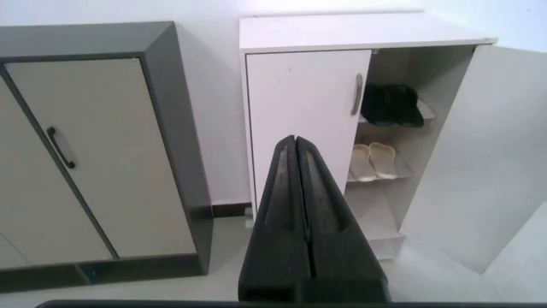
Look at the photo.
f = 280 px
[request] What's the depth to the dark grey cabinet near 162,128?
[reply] 51.4 cm, roughly.
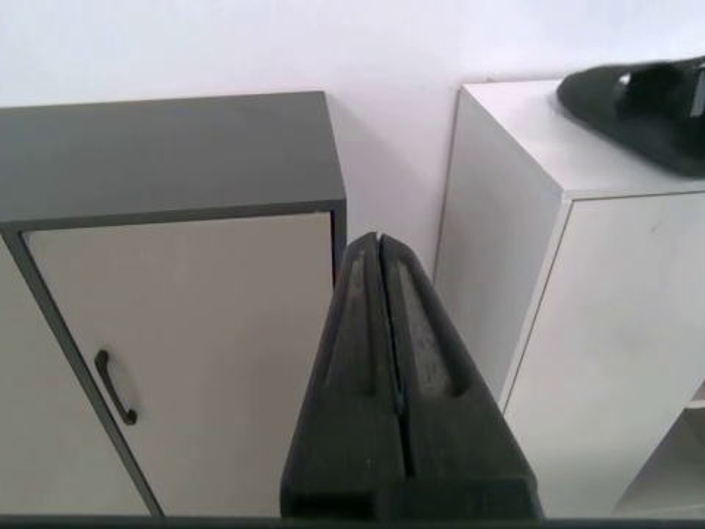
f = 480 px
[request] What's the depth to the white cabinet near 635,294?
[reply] 40.3 cm, roughly.
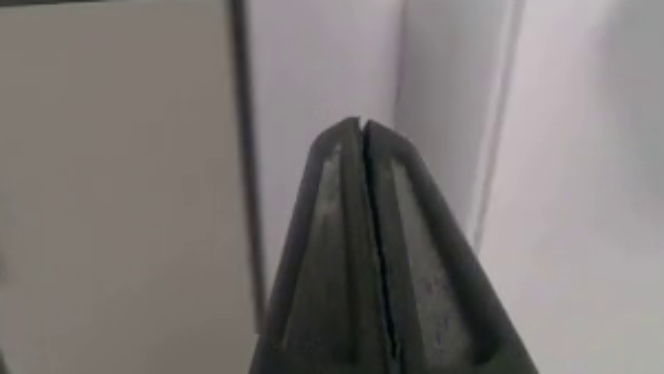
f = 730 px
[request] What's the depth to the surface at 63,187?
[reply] 46.3 cm, roughly.
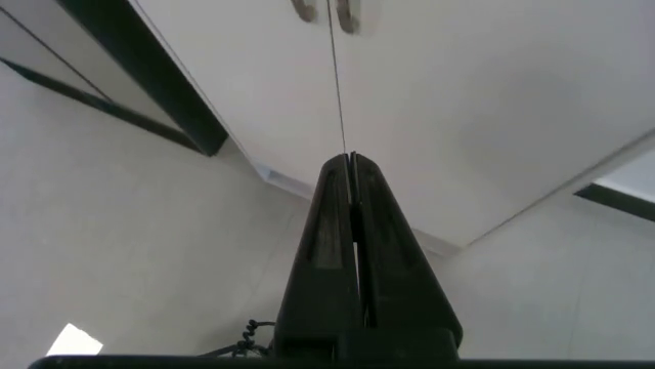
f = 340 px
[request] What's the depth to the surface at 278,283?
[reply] 72.7 cm, roughly.
